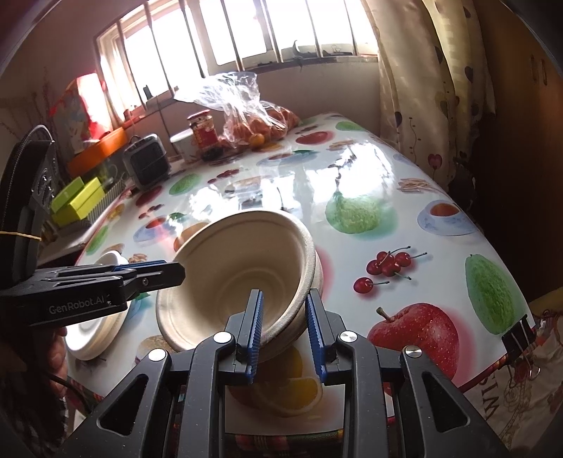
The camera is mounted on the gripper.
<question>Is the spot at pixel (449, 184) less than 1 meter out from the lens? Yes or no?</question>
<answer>Yes.</answer>
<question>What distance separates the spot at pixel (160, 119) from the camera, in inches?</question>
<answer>26.0 inches or so.</answer>
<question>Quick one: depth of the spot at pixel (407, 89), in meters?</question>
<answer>Somewhere near 0.384 meters.</answer>
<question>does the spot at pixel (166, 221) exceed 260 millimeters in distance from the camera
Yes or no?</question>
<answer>Yes.</answer>
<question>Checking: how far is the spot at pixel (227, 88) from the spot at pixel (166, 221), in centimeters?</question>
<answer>Around 41.6 centimeters, point to point.</answer>
